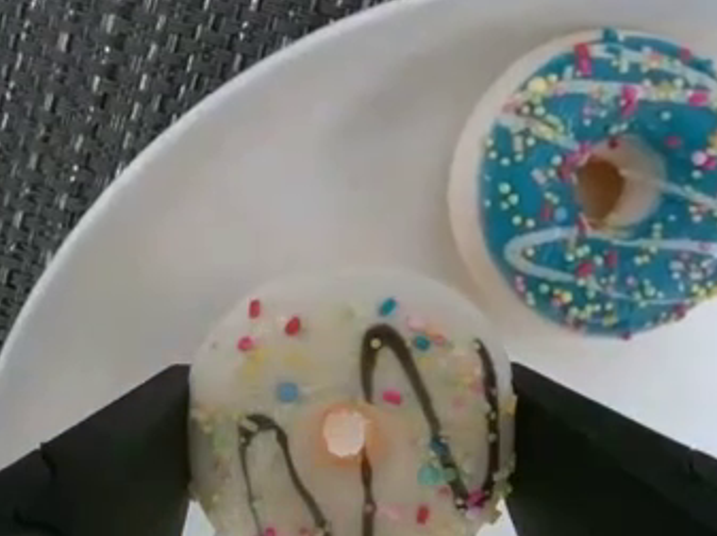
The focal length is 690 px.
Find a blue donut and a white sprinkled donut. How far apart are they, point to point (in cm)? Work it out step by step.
Blue donut: pixel (618, 181), depth ≈ 10.5 cm
White sprinkled donut: pixel (343, 437), depth ≈ 8.9 cm
Offset in the image plane ≈ 5.6 cm
Depth offset = 10.5 - 8.9 = 1.6 cm
Straight-line distance = sqrt(offset in the image plane^2 + depth offset^2) = sqrt(5.6^2 + 1.6^2) = 5.8 cm
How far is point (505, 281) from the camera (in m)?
0.106
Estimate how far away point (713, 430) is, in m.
0.127
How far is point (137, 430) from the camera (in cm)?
8.0
